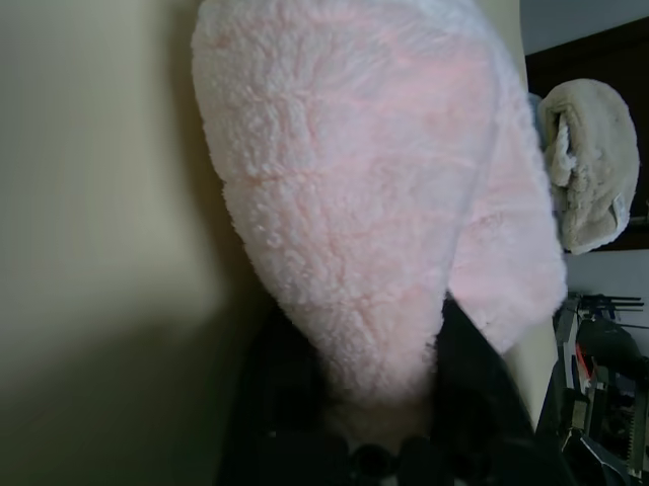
**Question:** Estimate how far the spot at x=531, y=33 lies from the spot at x=101, y=466 in the physical scene. Use a full sentence.
**Answer:** The Euclidean distance from the spot at x=101, y=466 to the spot at x=531, y=33 measures 245.2 centimeters.

**Question:** Need the farther of the spot at x=614, y=177 and the spot at x=344, y=317 from the camera. Use a full sentence.
**Answer:** Looking at the spot at x=614, y=177 and the spot at x=344, y=317, the one further back is the spot at x=614, y=177.

**Question:** Which is farther away in this picture, the spot at x=216, y=294 or the spot at x=101, y=466? Use a full sentence.
**Answer:** Checking the spot at x=216, y=294 against the spot at x=101, y=466, the farther from the camera turns out to be the spot at x=216, y=294.

**Question:** Range to the spot at x=531, y=33? Use a full sentence.
**Answer:** From where the picture was taken, the spot at x=531, y=33 is about 197.5 centimeters away.

**Question:** What's the distance between the spot at x=614, y=177 and the spot at x=344, y=317? Use a full sentence.
**Answer:** The estimated distance from the spot at x=344, y=317 to the spot at x=614, y=177 is 41.4 centimeters.

**Question:** what depth is the spot at x=56, y=352 at
Use a full sentence.
**Answer:** From the viewpoint of this photo, the spot at x=56, y=352 is 7.3 centimeters away.

**Question:** I need to know if the spot at x=322, y=354 is closer than 20 centimeters to the camera. Return a boolean.
**Answer:** True

